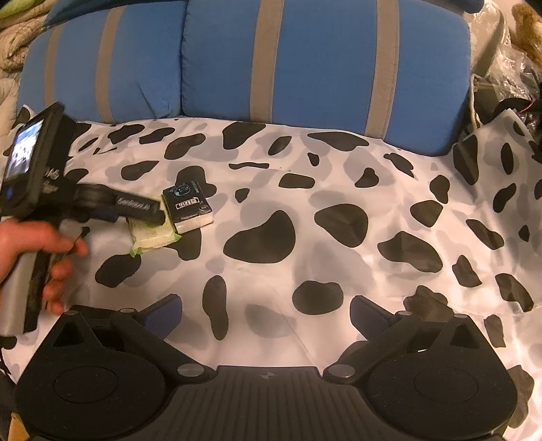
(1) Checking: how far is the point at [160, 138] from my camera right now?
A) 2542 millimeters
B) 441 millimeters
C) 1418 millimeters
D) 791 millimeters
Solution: B
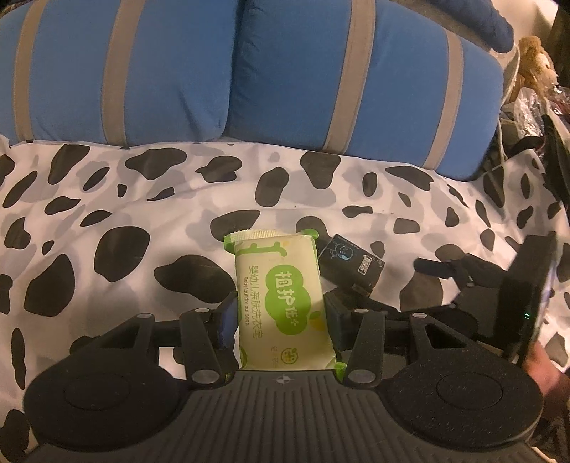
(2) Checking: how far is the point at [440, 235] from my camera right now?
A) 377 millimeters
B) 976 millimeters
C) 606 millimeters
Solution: A
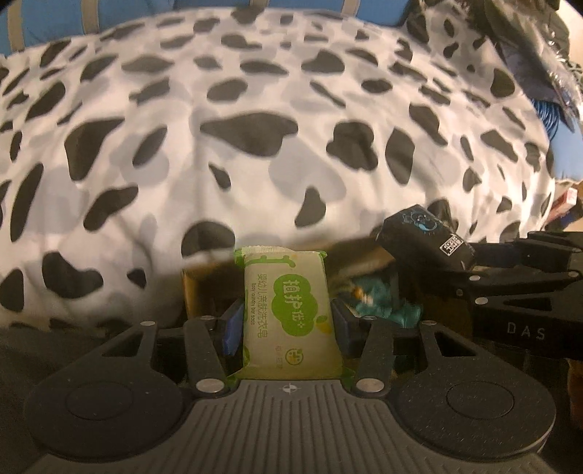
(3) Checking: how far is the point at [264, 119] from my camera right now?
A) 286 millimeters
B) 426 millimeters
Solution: A
